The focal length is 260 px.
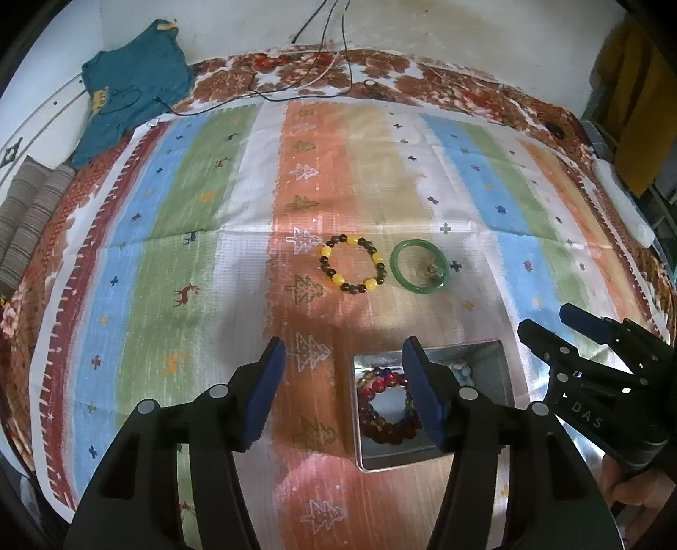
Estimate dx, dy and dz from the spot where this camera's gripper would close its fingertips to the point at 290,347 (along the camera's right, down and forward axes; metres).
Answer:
(-0.050, 0.030, 0.107)

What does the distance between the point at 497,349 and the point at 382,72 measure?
793mm

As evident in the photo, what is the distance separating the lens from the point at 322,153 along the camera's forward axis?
0.39m

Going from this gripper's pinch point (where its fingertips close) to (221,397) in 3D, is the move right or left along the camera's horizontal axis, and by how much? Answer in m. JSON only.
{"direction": "left", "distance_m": 0.040}

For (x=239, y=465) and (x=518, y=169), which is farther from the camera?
(x=518, y=169)

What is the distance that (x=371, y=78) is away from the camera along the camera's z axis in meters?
0.58

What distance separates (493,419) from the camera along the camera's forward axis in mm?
61

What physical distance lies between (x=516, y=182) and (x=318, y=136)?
0.42 meters

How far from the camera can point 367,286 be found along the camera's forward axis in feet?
0.94

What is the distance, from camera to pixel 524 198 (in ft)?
1.35

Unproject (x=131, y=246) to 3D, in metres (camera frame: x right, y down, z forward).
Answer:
(-0.299, -0.046, 0.275)

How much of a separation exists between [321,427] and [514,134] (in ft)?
2.86

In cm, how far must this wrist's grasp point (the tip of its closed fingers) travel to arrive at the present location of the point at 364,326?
13.7

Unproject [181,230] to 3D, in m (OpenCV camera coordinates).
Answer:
(-0.215, -0.064, 0.293)

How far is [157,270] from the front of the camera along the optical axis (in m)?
0.26

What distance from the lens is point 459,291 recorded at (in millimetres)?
293

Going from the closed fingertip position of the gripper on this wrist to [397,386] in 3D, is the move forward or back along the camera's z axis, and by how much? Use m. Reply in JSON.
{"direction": "forward", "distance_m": 0.099}

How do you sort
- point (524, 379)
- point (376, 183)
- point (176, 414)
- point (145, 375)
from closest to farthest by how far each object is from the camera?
1. point (176, 414)
2. point (145, 375)
3. point (524, 379)
4. point (376, 183)

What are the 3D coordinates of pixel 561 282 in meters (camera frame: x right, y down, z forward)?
(0.367, 0.005, 0.323)

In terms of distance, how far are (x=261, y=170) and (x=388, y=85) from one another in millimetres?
504

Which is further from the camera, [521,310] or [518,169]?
[518,169]

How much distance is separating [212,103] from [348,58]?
1.485 feet

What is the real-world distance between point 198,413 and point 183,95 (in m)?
0.82

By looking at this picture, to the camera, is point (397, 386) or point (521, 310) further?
point (521, 310)

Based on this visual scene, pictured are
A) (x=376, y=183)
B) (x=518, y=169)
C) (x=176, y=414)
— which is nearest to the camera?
(x=176, y=414)

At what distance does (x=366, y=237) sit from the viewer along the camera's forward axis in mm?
320

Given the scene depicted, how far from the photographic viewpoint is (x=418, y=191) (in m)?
0.37
